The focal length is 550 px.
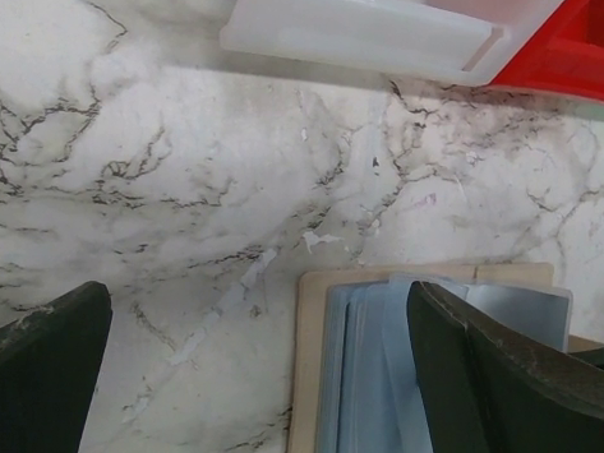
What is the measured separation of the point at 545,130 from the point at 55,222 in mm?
257

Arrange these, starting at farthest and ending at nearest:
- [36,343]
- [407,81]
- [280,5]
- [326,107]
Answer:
[407,81]
[326,107]
[280,5]
[36,343]

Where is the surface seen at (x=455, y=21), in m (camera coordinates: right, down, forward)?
(0.056, -0.075, 0.203)

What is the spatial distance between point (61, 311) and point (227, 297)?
0.106m

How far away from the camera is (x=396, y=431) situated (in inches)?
10.15

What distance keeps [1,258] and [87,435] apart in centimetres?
7.0

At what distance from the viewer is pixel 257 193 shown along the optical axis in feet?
0.719

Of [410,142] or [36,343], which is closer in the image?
[36,343]

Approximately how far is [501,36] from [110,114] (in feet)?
0.487

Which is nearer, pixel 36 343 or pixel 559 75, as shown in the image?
pixel 36 343

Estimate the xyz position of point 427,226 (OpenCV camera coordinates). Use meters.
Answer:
(0.060, 0.000, 0.269)

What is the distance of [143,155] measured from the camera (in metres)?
0.194

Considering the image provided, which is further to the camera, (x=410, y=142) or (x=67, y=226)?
(x=410, y=142)

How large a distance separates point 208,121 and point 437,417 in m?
0.132

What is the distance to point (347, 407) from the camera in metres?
0.241

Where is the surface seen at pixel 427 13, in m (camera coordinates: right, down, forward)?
(0.044, -0.075, 0.195)

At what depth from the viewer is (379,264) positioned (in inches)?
10.09

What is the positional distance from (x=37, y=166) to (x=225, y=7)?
8.9 centimetres

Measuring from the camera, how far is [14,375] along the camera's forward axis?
93 mm

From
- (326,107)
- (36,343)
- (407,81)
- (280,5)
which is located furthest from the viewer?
(407,81)

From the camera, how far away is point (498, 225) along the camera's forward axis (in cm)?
29.6

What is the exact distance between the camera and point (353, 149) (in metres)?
0.241

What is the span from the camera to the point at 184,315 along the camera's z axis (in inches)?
8.22
